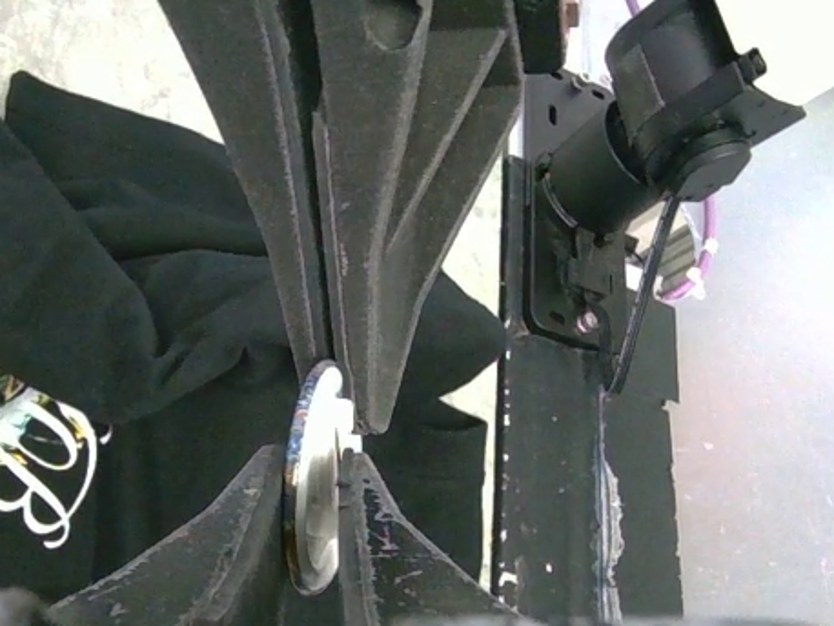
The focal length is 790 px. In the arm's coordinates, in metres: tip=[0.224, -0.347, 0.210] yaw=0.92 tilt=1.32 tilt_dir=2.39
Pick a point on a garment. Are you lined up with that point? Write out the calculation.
Garment: pixel (30, 250)
Where the gripper would land if lowered vertically: (147, 596)
Offset right in the image ≈ -0.065 m
Offset up in the image ≈ 0.110 m
Image right, in the arm's axes = (cos(yaw), sin(yaw)) = (cos(0.92), sin(0.92)) = (0.606, 0.796)
Image up, in the arm's axes = (-sin(yaw), cos(yaw)) = (-0.796, 0.606)
Move = offset right × image right + offset up × image up = -0.065 × (0.606, 0.796) + 0.110 × (-0.796, 0.606) = (-0.127, 0.015) m
Goal = tip + move = (0.224, -0.347) + (-0.127, 0.015) = (0.097, -0.332) m
Distance to move = √((-0.127)² + 0.015²) = 0.128 m
Lined up (within 0.02 m)? 0.128 ≥ 0.02, so no
